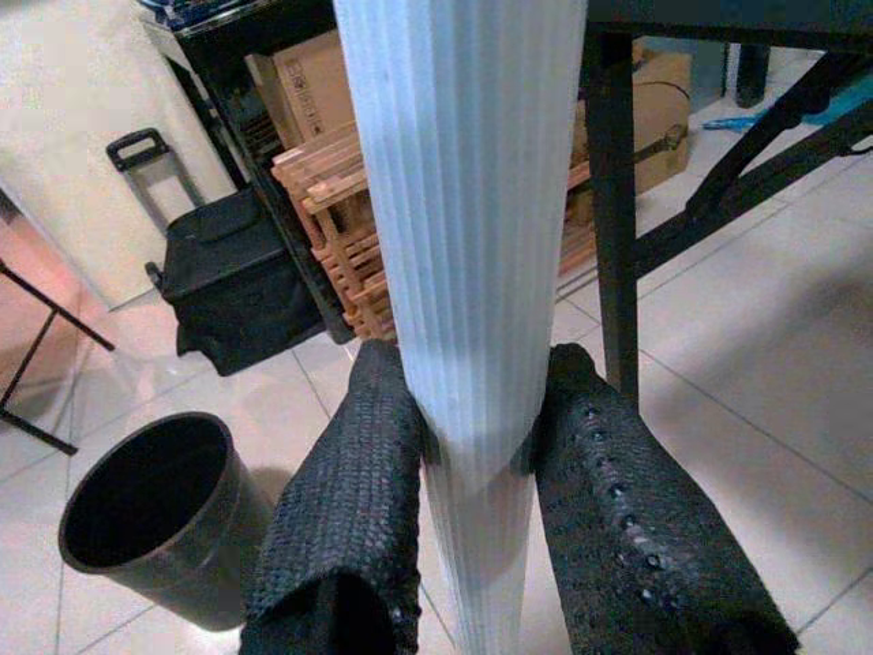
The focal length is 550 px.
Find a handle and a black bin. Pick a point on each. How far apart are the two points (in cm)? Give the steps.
Handle: at (158, 149), depth ≈ 149.3 cm
Black bin: at (193, 546), depth ≈ 71.2 cm
Gap across the image ≈ 88.6 cm
Depth gap = 149.3 - 71.2 = 78.1 cm
Total distance = √(gap across the image² + depth gap²) = √(88.6² + 78.1²) = 118.1 cm
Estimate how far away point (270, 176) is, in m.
1.017
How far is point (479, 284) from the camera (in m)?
0.061
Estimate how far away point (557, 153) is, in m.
0.067
